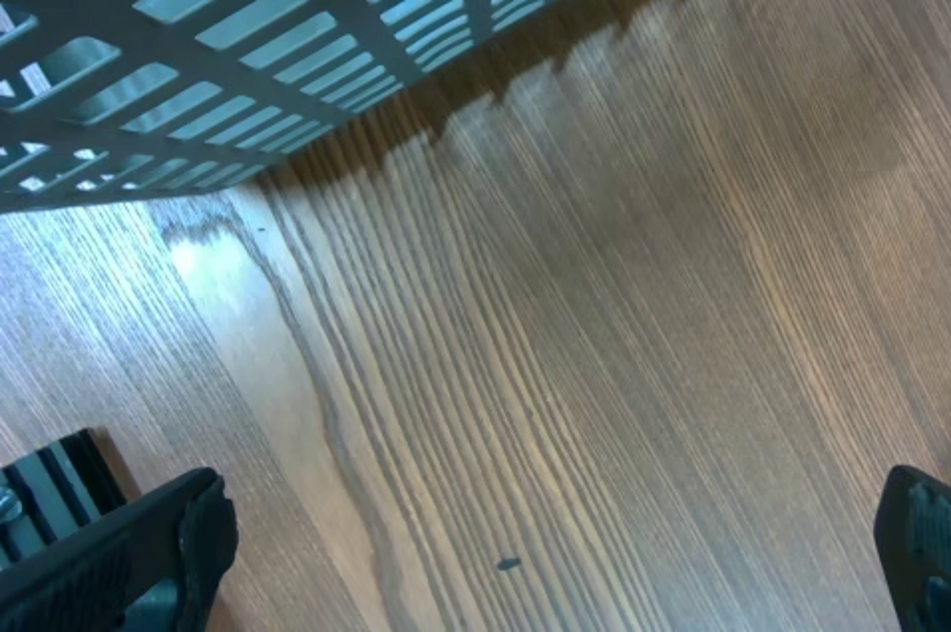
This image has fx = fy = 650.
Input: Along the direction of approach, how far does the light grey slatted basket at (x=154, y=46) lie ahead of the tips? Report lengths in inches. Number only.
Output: 2.9
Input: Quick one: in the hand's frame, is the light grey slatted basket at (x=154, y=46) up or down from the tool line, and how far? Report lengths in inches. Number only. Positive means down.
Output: -2.2
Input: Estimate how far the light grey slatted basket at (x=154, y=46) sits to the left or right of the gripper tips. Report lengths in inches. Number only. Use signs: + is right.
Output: -3.4
